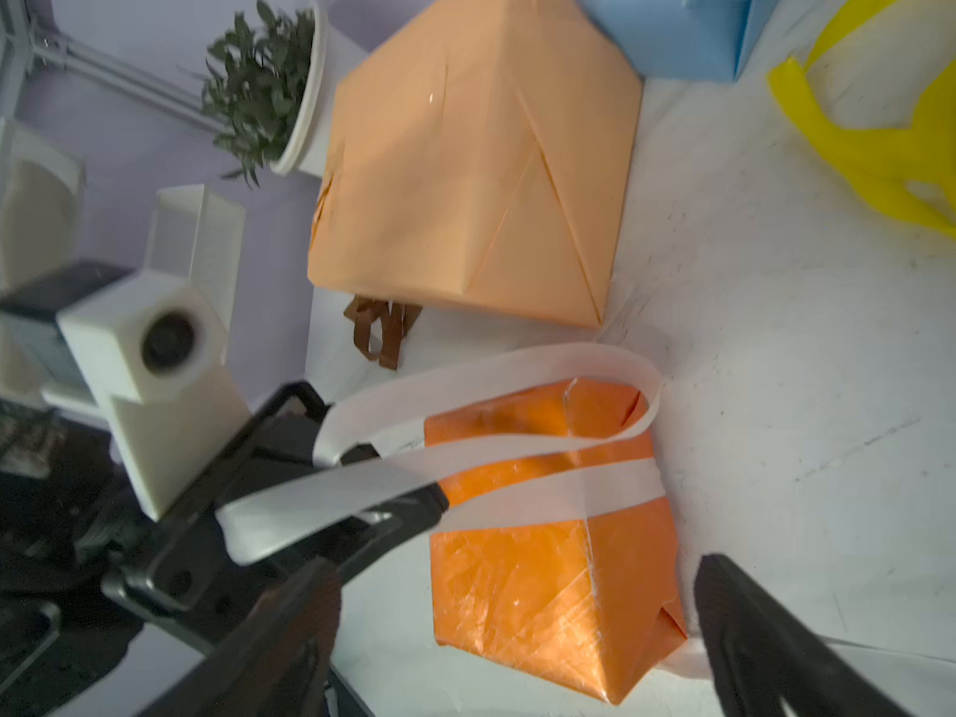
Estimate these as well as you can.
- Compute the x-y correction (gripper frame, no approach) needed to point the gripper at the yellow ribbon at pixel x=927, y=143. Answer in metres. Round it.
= 0.18 to the right; 0.09 up
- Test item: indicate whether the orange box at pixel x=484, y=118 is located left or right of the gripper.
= left
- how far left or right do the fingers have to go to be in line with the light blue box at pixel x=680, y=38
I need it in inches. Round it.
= 4 to the right
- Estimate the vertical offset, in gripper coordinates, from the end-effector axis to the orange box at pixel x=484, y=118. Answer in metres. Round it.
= 0.09 up
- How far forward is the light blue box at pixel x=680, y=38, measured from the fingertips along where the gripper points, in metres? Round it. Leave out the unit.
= 0.20
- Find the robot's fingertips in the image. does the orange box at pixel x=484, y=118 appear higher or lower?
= higher
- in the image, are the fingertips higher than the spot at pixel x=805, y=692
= yes
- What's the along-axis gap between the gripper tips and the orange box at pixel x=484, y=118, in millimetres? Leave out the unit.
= 158
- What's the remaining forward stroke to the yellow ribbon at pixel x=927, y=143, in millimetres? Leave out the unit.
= 131
